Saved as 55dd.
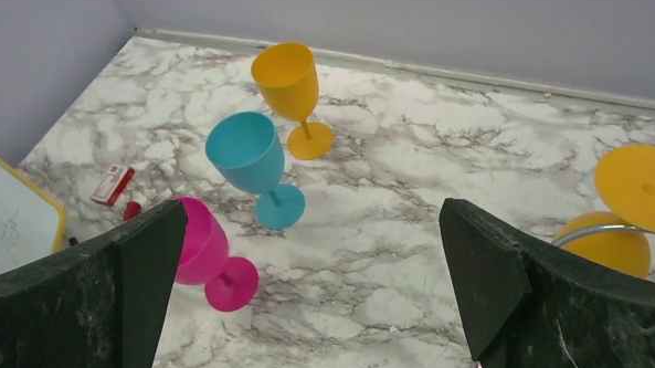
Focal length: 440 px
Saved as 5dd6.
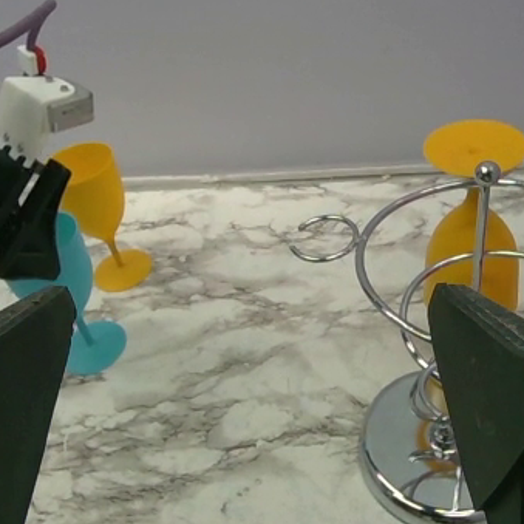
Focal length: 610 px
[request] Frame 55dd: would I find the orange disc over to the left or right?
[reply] Right.
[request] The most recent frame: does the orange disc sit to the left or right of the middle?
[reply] Right.
